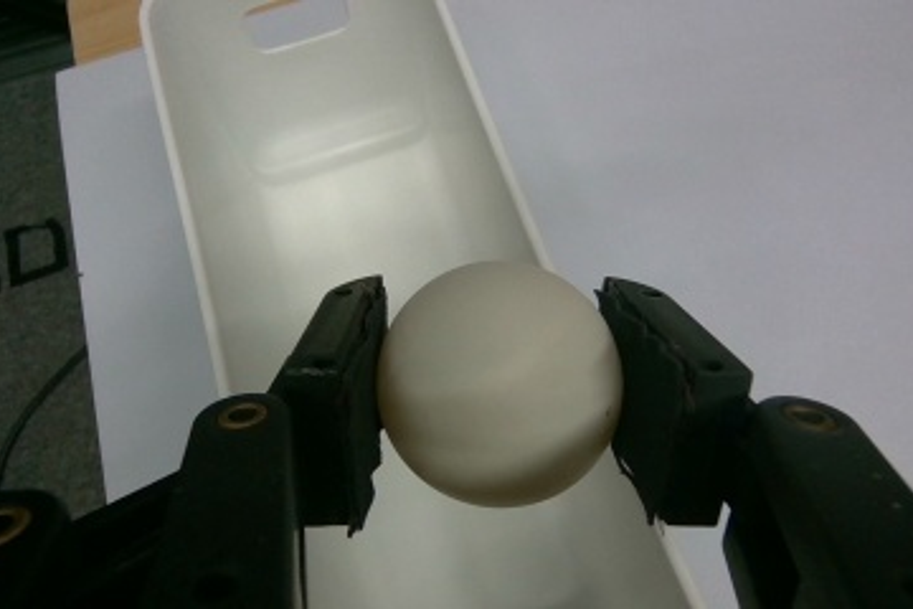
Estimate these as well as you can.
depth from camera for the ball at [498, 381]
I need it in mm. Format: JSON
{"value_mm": 87}

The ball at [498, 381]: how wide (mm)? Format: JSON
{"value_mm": 41}

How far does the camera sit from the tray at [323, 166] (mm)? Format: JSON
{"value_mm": 265}

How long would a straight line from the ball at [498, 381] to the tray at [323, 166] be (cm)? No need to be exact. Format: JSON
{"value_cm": 20}

